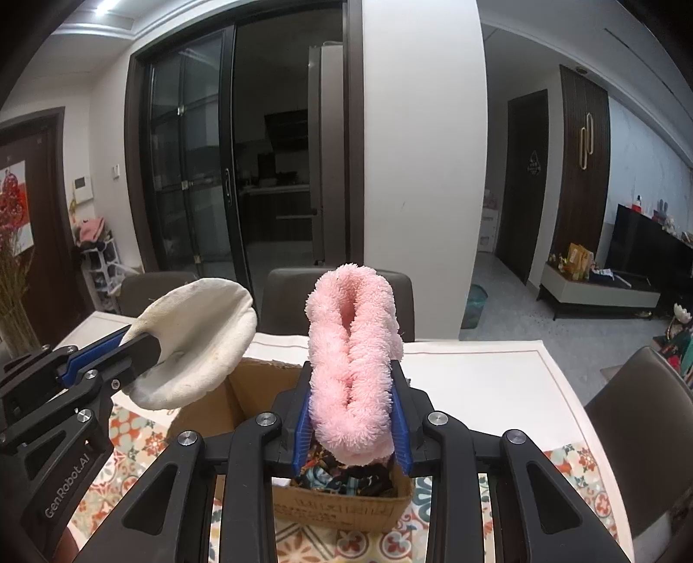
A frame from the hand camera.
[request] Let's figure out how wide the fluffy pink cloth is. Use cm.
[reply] 3.0 cm
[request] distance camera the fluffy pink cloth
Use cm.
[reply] 10.8 cm
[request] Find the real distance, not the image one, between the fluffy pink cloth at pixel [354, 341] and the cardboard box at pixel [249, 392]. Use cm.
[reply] 27.5 cm
